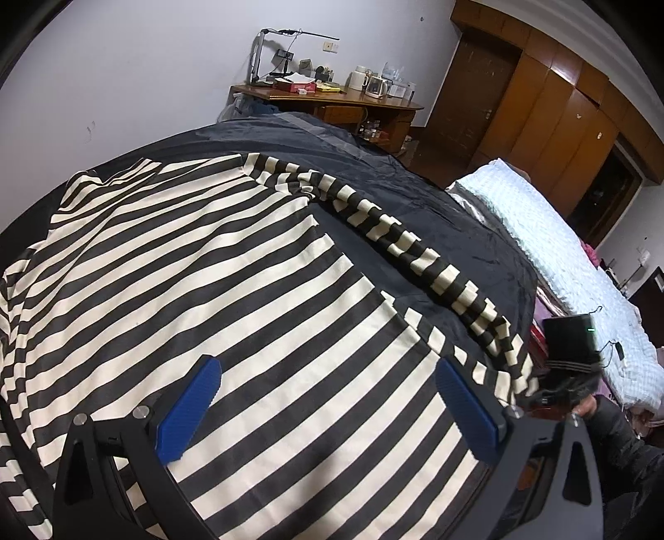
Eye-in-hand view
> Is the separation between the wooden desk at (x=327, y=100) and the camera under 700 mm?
no
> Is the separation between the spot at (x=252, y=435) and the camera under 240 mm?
yes
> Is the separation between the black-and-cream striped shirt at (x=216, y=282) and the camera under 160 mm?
no
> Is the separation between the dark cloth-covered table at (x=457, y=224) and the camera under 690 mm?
yes
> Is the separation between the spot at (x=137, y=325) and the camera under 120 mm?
no
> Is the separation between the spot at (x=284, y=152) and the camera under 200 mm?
no
